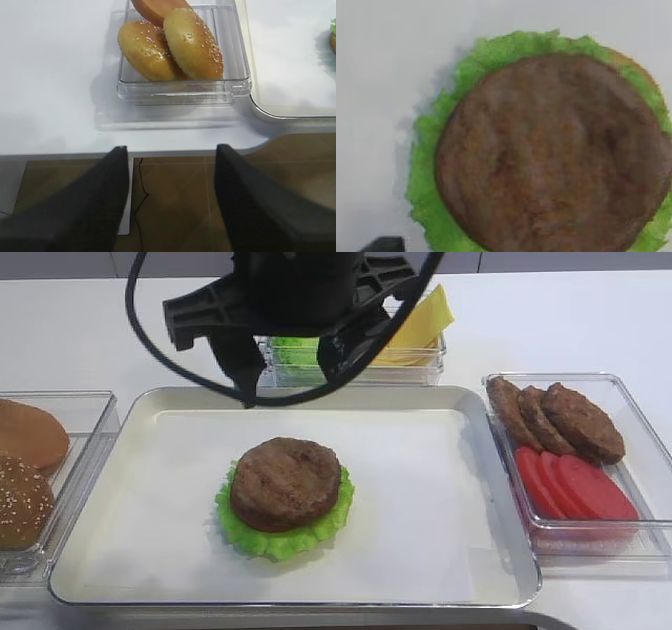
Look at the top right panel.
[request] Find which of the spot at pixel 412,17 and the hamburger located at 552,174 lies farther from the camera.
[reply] spot at pixel 412,17
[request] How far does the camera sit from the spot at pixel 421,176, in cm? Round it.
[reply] 26
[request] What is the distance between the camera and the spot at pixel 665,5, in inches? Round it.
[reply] 10
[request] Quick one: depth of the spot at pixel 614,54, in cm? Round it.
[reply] 25
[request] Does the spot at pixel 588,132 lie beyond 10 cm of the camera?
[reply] yes
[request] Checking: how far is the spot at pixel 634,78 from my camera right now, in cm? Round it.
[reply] 24
